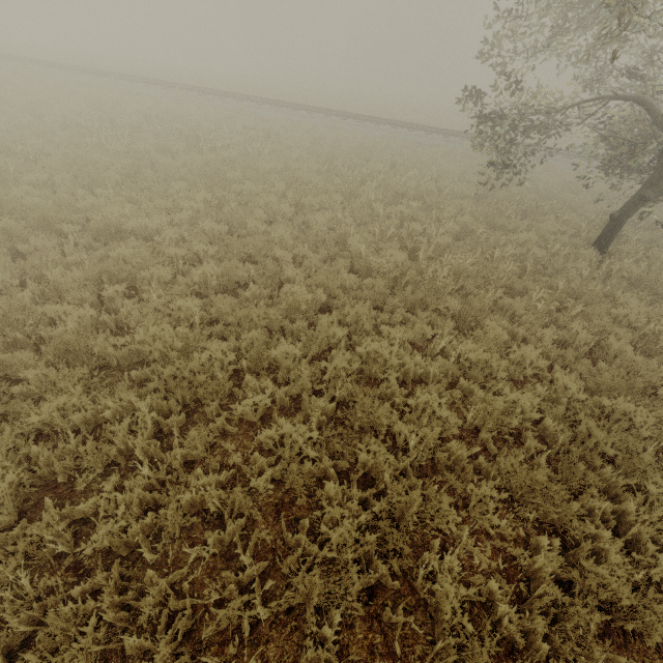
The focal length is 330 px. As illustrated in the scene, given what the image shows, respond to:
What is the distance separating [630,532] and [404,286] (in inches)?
205

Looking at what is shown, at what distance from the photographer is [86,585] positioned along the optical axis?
296 centimetres

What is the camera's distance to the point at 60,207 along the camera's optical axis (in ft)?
26.1

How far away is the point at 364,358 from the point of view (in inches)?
207

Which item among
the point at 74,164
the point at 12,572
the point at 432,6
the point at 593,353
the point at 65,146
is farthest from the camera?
the point at 432,6

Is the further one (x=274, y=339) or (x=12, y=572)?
(x=274, y=339)

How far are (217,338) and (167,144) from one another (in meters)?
11.0

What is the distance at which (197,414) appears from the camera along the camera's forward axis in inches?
178

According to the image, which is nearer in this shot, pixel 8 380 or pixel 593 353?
pixel 8 380

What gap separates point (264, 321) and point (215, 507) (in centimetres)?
278

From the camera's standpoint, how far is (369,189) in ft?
35.8

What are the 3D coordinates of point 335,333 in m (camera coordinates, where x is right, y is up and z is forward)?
(0.06, -0.03, 5.87)

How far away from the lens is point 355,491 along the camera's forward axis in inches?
143

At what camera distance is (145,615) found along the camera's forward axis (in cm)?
296

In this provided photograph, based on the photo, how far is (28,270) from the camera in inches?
242

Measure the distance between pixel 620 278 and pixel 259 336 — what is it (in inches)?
370

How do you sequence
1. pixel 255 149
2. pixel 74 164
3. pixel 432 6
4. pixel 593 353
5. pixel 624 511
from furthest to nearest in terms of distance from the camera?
pixel 432 6
pixel 255 149
pixel 74 164
pixel 593 353
pixel 624 511

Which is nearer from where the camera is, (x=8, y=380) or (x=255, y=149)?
(x=8, y=380)

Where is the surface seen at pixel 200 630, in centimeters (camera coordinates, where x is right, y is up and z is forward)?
(-116, -265, 294)
